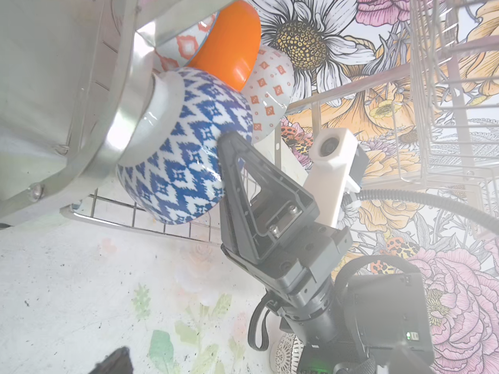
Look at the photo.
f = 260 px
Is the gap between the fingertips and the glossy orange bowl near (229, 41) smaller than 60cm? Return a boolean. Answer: True
